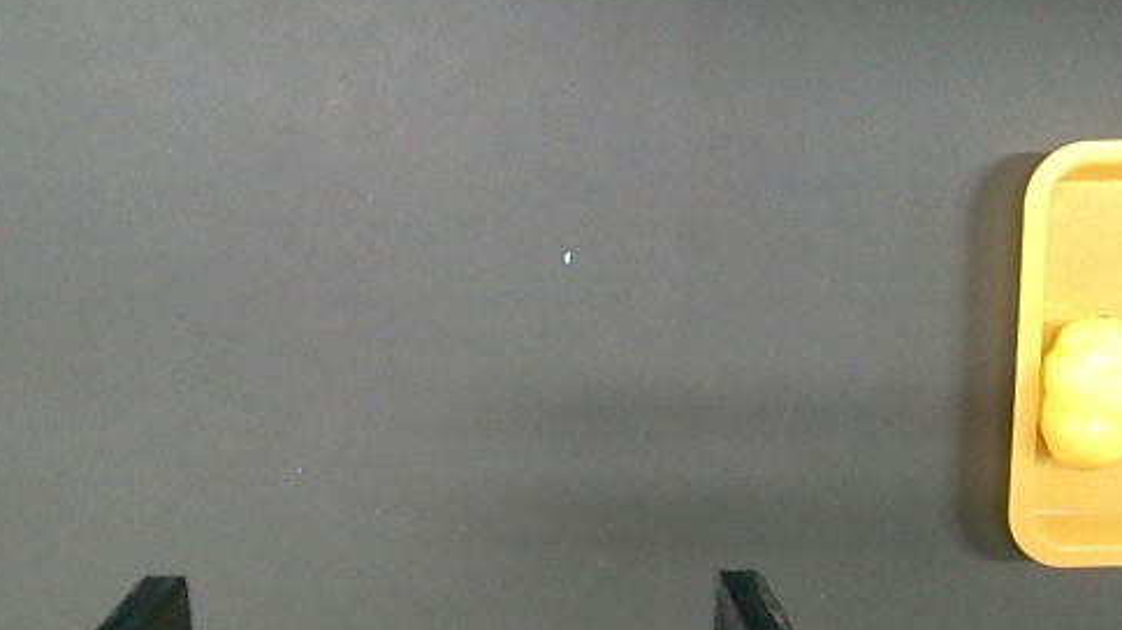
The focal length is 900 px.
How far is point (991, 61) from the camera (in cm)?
54.6
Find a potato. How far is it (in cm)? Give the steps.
Location: (1099, 390)
Opposite edges: (1098, 465), (1106, 317)
Span in pixels = sqrt((1106 - 1098)**2 + (465 - 317)**2) = 148 px
Physical span ~ 8.9 cm
Distance from the camera = focal length * physical span / span in pixels = 900 * 8.9 / 148 = 54.1 cm
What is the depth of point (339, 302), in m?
0.563
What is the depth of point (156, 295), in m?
0.562
